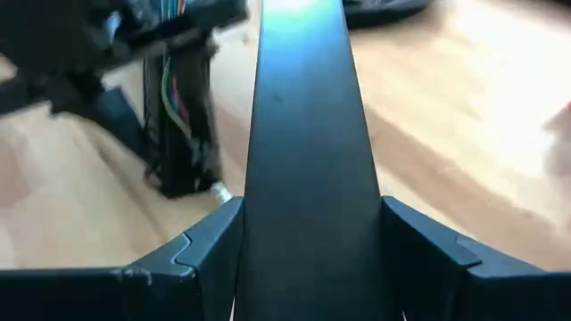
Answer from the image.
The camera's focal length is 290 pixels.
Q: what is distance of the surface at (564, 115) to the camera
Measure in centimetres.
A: 26.9 centimetres.
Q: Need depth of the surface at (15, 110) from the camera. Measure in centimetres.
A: 19.4 centimetres.
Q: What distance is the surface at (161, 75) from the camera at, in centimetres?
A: 20.8 centimetres.
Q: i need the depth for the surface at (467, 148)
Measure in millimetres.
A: 258 millimetres.
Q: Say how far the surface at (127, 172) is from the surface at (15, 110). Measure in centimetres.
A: 9.0 centimetres.
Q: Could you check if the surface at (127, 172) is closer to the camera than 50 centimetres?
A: Yes.
